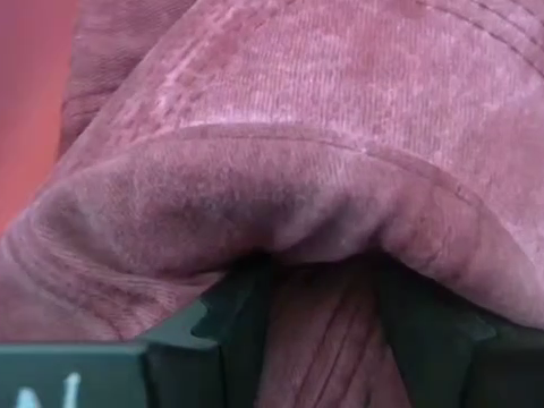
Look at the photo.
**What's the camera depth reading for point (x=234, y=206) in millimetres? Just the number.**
77

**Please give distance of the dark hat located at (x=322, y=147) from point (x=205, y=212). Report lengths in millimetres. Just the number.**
28

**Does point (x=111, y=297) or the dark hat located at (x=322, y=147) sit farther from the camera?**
point (x=111, y=297)

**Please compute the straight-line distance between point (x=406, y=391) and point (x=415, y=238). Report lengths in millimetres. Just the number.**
41

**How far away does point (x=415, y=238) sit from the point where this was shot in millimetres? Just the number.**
72

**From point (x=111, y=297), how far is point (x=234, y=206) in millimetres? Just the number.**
45

